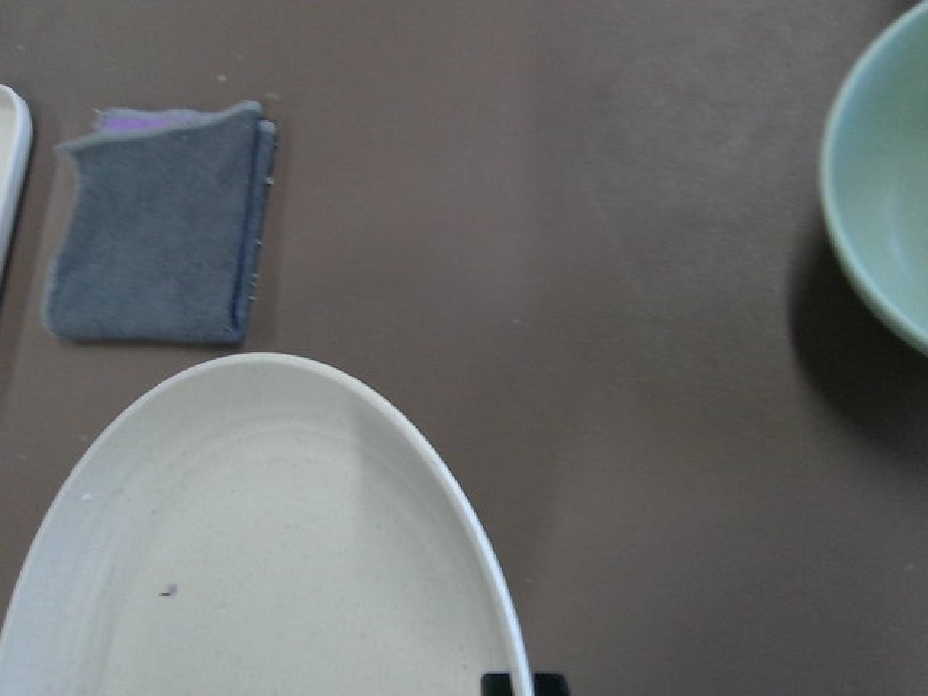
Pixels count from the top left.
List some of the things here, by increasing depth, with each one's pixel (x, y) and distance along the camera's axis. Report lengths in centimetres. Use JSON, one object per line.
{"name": "light green bowl", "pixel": [875, 157], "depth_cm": 22.6}
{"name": "folded gray cloth", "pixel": [161, 242], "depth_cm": 34.4}

